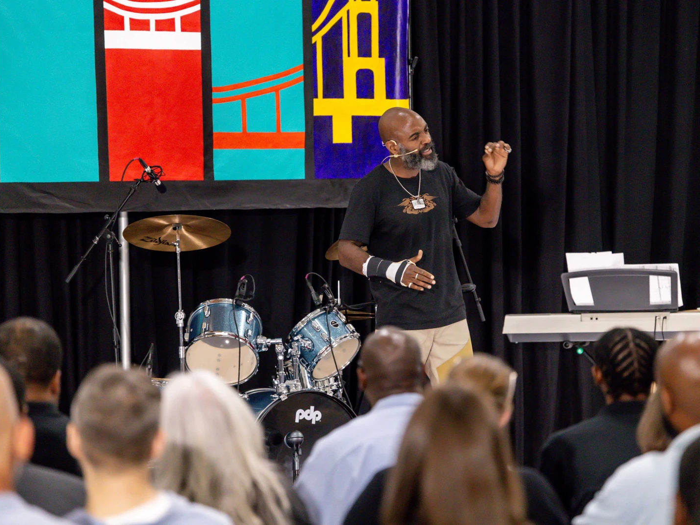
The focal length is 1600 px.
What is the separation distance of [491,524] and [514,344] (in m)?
8.30

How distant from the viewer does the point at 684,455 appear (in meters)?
2.60

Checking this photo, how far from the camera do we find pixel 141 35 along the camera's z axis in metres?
9.37

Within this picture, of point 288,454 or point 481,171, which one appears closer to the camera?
point 288,454

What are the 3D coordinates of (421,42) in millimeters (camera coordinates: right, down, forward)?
(453, -1397, 10193)

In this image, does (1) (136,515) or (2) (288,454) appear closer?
(1) (136,515)

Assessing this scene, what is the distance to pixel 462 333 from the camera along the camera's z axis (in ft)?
25.6

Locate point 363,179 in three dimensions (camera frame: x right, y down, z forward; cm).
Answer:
(7, -41, 795)

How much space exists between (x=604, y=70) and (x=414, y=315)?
12.6ft

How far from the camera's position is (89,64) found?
366 inches

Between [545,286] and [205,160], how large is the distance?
253 cm

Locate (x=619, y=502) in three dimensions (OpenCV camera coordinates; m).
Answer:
(0.56, 0.50, 3.32)

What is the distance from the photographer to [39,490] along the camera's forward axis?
3.47 m

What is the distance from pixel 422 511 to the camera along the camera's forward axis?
8.31ft

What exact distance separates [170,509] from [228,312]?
6.17 meters

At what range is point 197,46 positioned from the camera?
9473 mm

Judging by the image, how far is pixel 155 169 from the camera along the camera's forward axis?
9.36 m

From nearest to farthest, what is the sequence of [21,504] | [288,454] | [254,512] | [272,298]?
[21,504], [254,512], [288,454], [272,298]

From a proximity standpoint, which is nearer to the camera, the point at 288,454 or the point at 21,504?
the point at 21,504

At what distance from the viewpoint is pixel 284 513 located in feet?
11.5

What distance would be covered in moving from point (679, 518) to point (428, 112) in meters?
7.65

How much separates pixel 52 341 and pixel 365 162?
17.0 feet

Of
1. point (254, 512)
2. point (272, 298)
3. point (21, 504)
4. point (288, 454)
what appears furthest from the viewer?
point (272, 298)
